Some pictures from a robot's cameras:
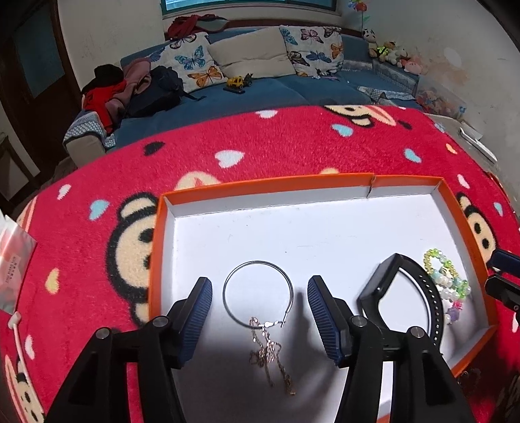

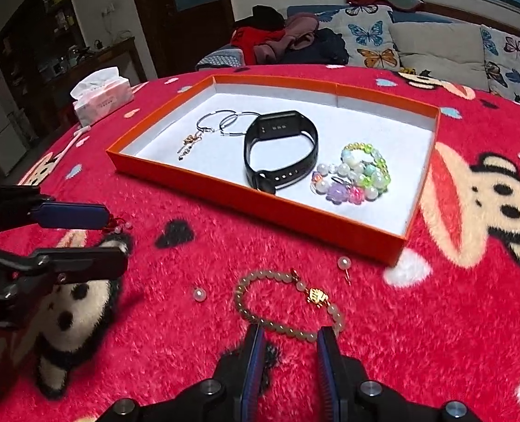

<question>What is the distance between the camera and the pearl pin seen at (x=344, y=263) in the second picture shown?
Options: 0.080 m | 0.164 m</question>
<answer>0.164 m</answer>
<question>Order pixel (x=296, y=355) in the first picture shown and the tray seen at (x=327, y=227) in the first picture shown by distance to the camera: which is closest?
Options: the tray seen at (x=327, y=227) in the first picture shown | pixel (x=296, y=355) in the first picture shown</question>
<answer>pixel (x=296, y=355) in the first picture shown</answer>
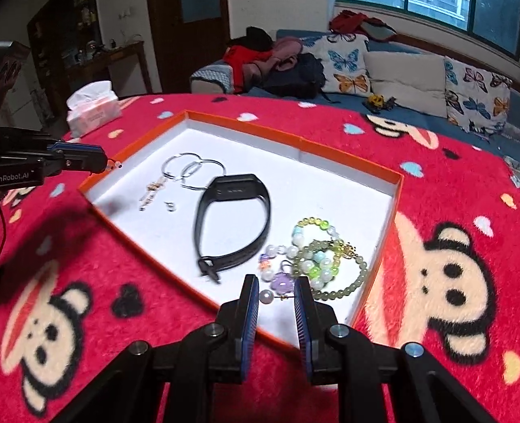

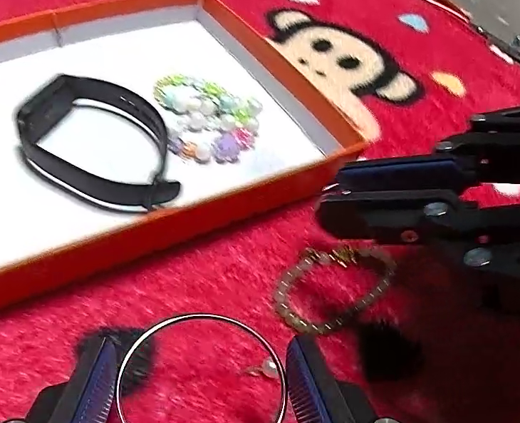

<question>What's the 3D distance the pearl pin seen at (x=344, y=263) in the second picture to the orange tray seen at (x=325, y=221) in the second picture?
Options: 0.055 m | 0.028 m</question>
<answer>0.028 m</answer>
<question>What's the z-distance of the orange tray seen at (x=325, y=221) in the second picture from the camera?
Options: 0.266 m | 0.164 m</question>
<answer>0.164 m</answer>
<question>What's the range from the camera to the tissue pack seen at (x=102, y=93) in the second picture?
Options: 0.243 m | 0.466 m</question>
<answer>0.466 m</answer>
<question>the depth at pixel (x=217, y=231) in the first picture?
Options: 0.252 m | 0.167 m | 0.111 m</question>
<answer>0.167 m</answer>
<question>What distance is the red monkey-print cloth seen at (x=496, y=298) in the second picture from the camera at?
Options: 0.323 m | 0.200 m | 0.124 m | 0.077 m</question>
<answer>0.124 m</answer>
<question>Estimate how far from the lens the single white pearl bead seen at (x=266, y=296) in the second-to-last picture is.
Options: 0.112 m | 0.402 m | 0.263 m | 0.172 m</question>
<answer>0.172 m</answer>
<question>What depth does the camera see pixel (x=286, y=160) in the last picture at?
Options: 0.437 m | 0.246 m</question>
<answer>0.246 m</answer>
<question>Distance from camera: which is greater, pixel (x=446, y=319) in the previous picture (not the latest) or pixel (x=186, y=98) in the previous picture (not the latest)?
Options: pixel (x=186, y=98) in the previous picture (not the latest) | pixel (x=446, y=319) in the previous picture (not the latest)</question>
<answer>pixel (x=186, y=98) in the previous picture (not the latest)</answer>
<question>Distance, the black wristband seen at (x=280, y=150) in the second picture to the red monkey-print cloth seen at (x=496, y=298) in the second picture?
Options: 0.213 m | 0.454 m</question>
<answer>0.213 m</answer>
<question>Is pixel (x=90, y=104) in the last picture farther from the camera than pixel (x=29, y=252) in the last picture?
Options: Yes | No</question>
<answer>Yes</answer>
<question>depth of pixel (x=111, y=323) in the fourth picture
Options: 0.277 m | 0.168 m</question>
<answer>0.168 m</answer>
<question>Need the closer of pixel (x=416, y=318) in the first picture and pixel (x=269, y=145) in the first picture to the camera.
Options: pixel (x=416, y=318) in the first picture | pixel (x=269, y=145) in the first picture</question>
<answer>pixel (x=416, y=318) in the first picture</answer>
